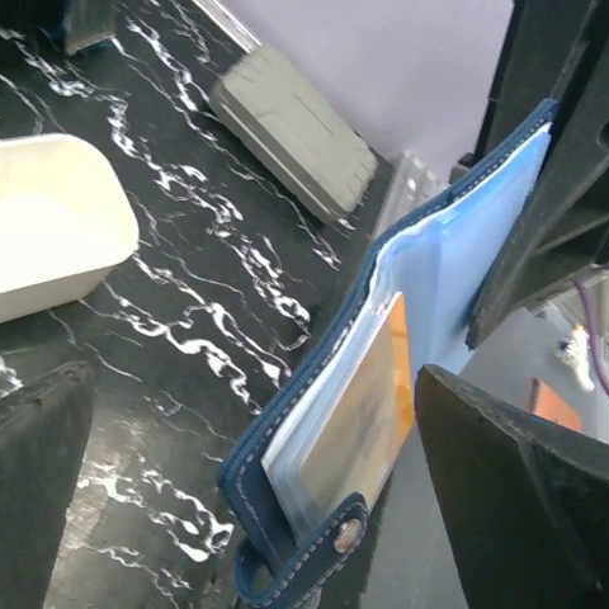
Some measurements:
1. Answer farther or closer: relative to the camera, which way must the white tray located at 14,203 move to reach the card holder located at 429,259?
closer
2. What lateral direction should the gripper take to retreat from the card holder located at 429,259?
left
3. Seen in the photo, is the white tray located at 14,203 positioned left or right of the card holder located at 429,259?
left
